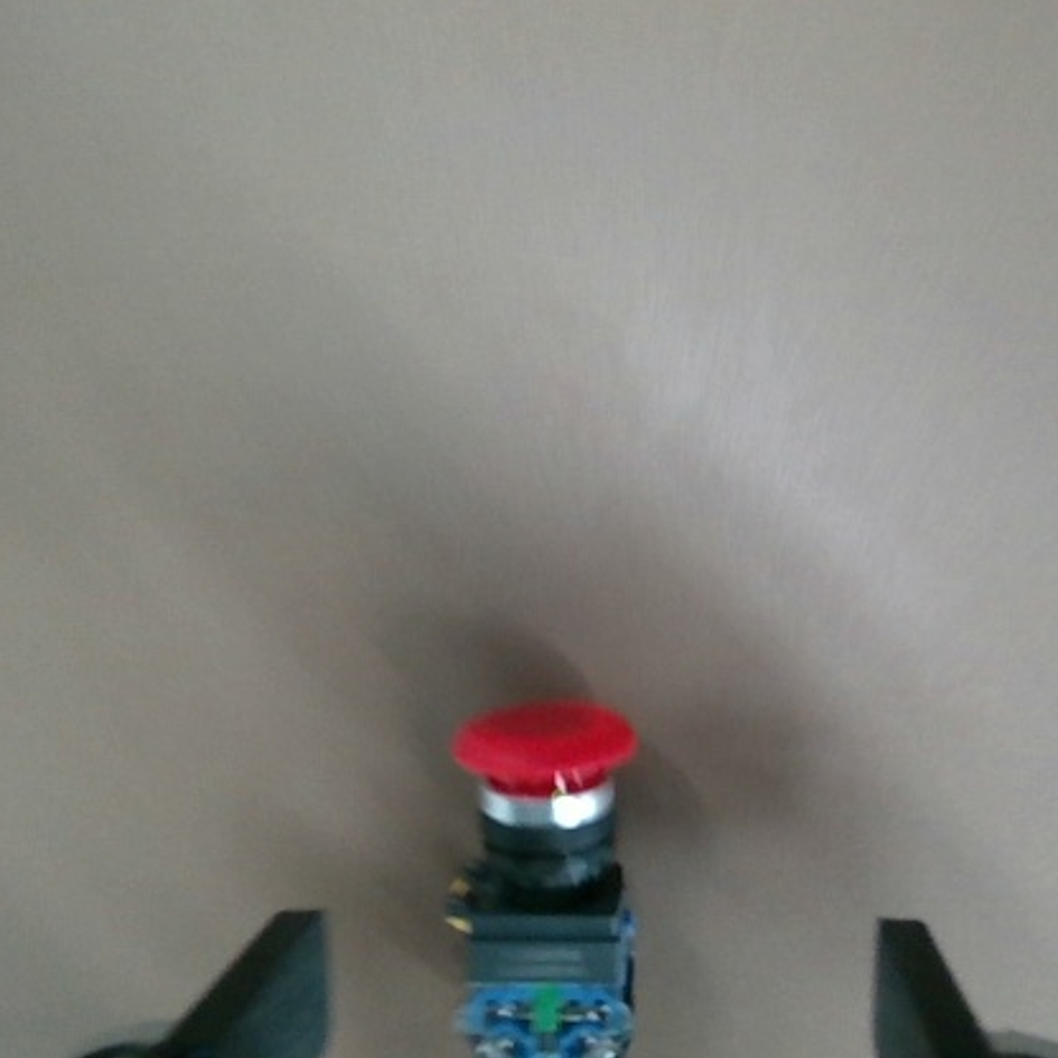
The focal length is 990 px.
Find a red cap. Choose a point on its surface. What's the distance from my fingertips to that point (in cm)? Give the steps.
Where the fingertips would meet: at (610, 947), depth ≈ 16.4 cm
Red cap: at (563, 743), depth ≈ 20.3 cm
Ahead = object depth - fingertip depth = 20.3 - 16.4 = 3.9 cm
Right of the fingertips ≈ -1.2 cm
Down from the fingertips ≈ -2.8 cm
Distance = √(ahead² + right² + down²) = √(3.9² + (-1.2)² + (-2.8)²) = 4.9 cm
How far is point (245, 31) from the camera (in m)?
0.213
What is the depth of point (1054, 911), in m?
0.232
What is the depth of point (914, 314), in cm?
21.9
